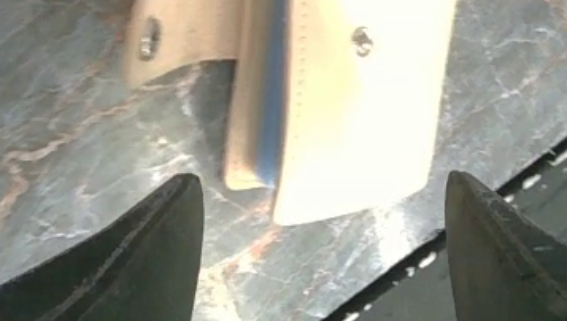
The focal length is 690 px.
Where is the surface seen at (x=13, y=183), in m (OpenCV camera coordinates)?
(-0.067, 0.005, 0.178)

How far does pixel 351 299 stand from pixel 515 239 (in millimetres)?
170

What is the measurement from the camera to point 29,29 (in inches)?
6.56

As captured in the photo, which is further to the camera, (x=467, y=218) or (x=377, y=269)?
(x=377, y=269)

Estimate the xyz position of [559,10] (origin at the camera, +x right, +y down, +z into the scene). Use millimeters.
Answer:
(117, -63, 279)

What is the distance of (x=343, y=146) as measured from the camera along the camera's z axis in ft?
0.649

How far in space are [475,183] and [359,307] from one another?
0.487 feet

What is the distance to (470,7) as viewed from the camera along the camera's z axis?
24.9 cm

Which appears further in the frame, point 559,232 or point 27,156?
point 559,232

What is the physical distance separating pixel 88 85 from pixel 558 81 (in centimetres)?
20.8

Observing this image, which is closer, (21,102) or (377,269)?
(21,102)

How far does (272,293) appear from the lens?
24.1 centimetres

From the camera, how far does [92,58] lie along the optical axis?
0.583ft

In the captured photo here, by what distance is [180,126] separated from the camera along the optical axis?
0.652ft

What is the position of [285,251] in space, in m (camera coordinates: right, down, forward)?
(0.001, 0.031, 0.238)

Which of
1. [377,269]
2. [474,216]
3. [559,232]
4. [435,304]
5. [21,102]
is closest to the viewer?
[474,216]

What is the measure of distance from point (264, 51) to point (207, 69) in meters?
0.019

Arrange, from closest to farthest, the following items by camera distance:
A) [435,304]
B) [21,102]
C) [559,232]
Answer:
[21,102]
[435,304]
[559,232]

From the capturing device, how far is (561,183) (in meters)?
0.323

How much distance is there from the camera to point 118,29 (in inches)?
7.02

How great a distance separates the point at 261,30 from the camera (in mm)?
188

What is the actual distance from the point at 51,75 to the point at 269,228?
8.9 cm

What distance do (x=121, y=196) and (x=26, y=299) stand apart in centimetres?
11.1
